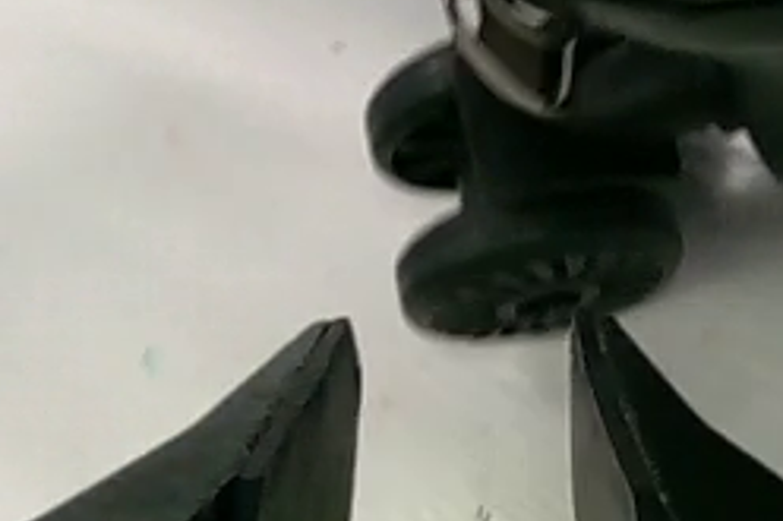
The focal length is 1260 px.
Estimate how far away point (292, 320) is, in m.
0.285
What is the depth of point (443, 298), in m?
0.213
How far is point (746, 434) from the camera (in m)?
0.226
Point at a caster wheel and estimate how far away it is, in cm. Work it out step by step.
Position in the image: (487, 273)
Edge pixels: (399, 288), (680, 244)
Size in the image = sqrt((680 - 399)^2 + (288 - 244)^2) = 284 px
Actual size ≈ 4.8 cm
Depth = focal length * actual size / size in the image = 1260 * 4.8 / 284 = 21.3 cm
